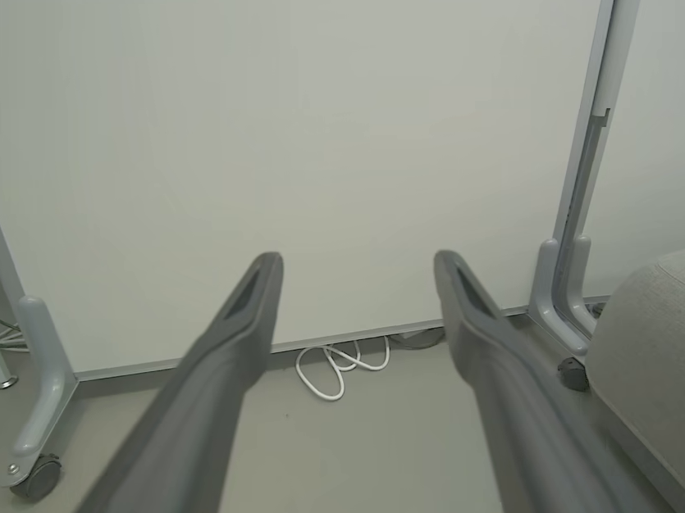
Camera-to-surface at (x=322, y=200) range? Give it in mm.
687 millimeters

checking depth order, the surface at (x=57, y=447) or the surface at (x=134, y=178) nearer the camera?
the surface at (x=134, y=178)

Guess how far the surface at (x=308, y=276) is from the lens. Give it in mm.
749 millimeters

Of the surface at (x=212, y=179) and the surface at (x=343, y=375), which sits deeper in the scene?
the surface at (x=343, y=375)

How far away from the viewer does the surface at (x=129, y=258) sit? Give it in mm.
680 millimeters

